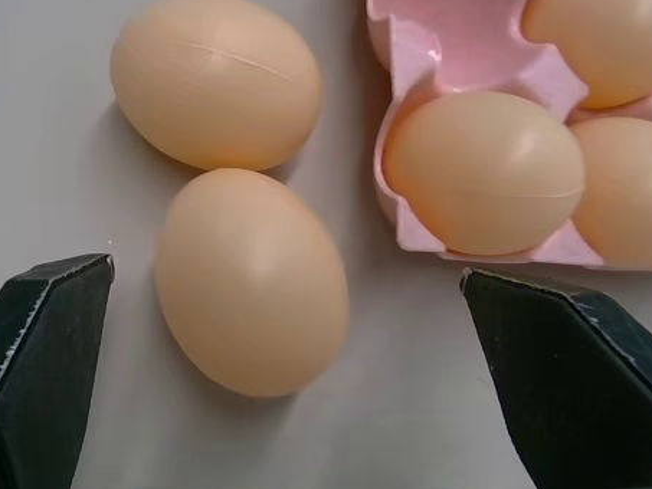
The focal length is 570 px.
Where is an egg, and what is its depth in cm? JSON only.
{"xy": [249, 266], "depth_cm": 10.4}
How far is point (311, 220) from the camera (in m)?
0.118
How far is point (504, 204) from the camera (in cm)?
12.4
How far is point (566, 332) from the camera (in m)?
0.072
